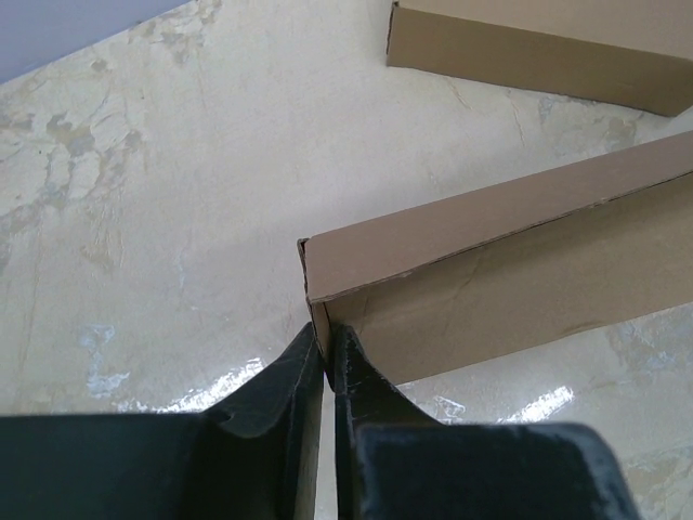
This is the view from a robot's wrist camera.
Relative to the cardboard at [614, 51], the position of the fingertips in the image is lower.
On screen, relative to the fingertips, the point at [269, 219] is higher.
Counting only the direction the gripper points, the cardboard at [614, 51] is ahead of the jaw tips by 9.7 inches.
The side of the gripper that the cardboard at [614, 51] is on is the right.
